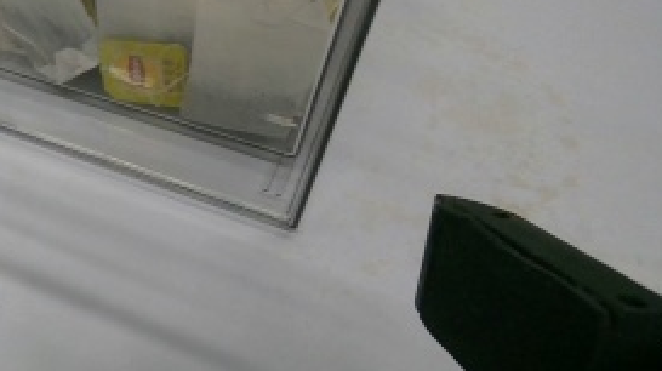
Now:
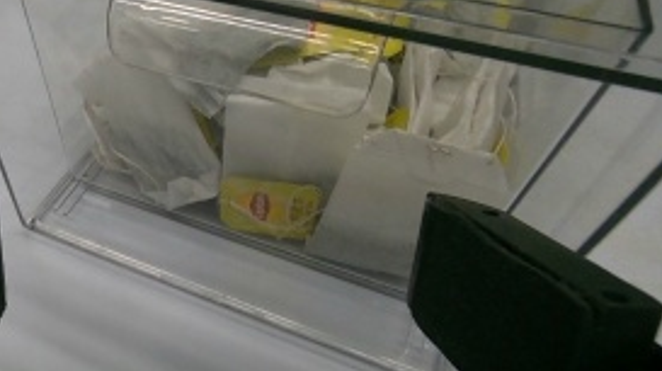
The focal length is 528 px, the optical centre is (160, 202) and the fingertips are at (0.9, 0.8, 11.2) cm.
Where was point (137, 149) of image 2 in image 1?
[25, 22]
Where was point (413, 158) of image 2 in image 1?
[251, 1]
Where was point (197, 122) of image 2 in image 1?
out of view
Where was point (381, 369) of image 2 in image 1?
[242, 214]
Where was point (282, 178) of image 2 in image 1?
[151, 38]
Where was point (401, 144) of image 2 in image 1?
out of view
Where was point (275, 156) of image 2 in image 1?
[142, 15]
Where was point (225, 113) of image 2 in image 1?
out of view
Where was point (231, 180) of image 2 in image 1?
[107, 44]
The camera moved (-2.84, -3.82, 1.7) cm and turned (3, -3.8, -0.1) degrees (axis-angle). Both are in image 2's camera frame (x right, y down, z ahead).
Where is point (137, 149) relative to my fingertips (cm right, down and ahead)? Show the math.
In image 1: (25, 22)
Lens distortion: small
Without the rotation = (25, 22) rotated by (-3, 3.8, 0.1) degrees = (64, 54)
Shift in y = 54 - 149 = -95 px
Pixels from centre = 54 - 202 = -148 px
Depth = (focal length * move down - pixels from centre * move ahead) / shift = (528 * (-3.82) - (-148) * 1.7) / (-95) = (-2016.96 - (-251.6)) / (-95) = -1765.36 / (-95) = 18.6 cm
Right of the camera = (x - centre x) * depth / focal length = (137 - 160) * 18.6 / 528 = -0.8 cm
Down from the camera = (y - centre y) * depth / focal length = (149 - 202) * 18.6 / 528 = -1.9 cm
From the fingertips = (right, down, depth) - fingertips = (-0.8, -1.9, 18.6) - (0.9, 0.8, 11.2) = (-1.7, -2.7, 7.4) cm
If I closed now, would that point be between the fingertips? no
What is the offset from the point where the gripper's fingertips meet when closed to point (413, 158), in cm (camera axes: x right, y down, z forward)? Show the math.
In image 1: (251, 1)
Lens distortion: small
Without the rotation = (251, 1) rotated by (-3, 3.8, 0.1) degrees = (286, 30)
Shift in y = 30 - 158 = -128 px
Pixels from centre = 30 - 202 = -172 px
Depth = (focal length * move down - pixels from centre * move ahead) / shift = (528 * (-3.82) - (-172) * 1.7) / (-128) = (-2016.96 - (-292.4)) / (-128) = -1724.56 / (-128) = 13.5 cm
Right of the camera = (x - centre x) * depth / focal length = (413 - 160) * 13.5 / 528 = 6.5 cm
Down from the camera = (y - centre y) * depth / focal length = (158 - 202) * 13.5 / 528 = -1.1 cm
From the fingertips = (right, down, depth) - fingertips = (6.5, -1.1, 13.5) - (0.9, 0.8, 11.2) = (5.6, -1.9, 2.3) cm
If I closed now, would that point be between the fingertips? no
